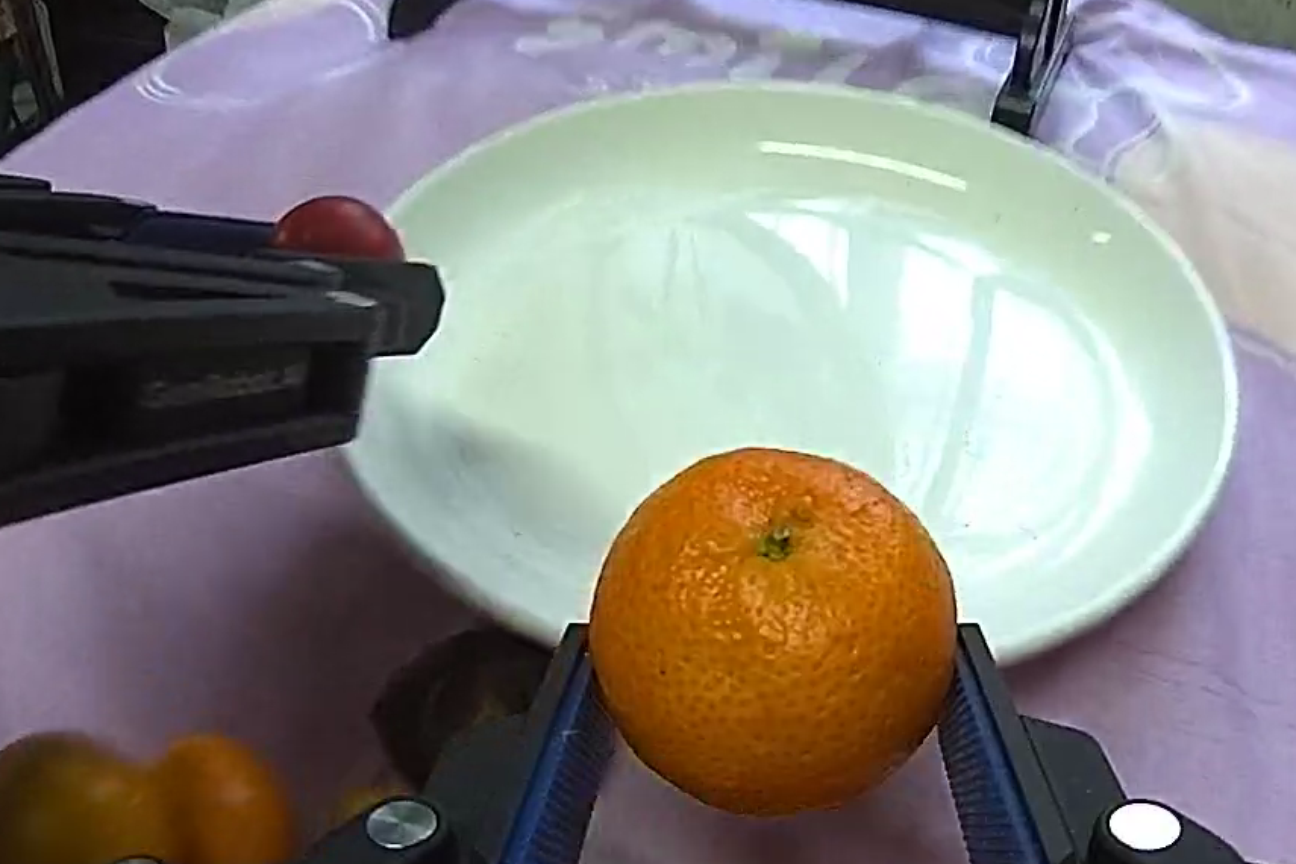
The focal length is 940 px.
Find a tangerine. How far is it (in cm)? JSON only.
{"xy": [775, 608], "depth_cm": 9.6}
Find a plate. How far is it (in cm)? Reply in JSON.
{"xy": [893, 287], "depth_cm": 29.5}
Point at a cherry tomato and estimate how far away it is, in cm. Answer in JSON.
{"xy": [329, 225], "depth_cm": 16.5}
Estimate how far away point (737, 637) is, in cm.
9.5
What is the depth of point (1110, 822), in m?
0.074
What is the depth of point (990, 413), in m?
0.258
